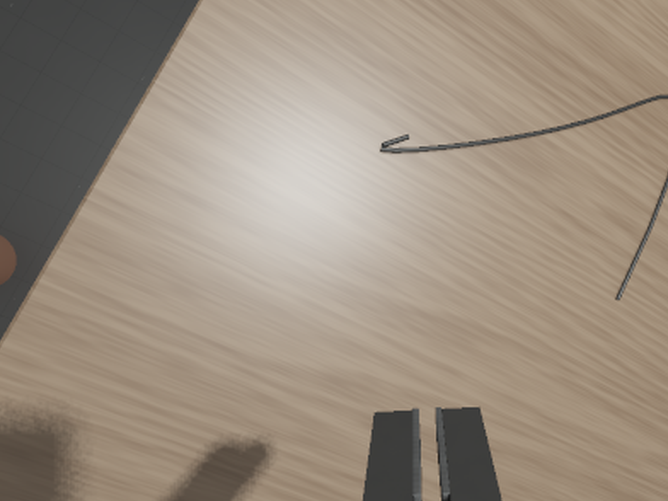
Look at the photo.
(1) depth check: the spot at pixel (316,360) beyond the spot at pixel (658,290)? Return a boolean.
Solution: false
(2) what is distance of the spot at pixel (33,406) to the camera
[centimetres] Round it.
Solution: 28cm
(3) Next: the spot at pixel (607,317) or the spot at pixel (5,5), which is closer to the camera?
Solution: the spot at pixel (607,317)
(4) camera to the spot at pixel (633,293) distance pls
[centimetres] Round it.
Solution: 35cm
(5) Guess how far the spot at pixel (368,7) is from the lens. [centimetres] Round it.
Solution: 32cm
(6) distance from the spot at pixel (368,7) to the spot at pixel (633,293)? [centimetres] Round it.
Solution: 25cm
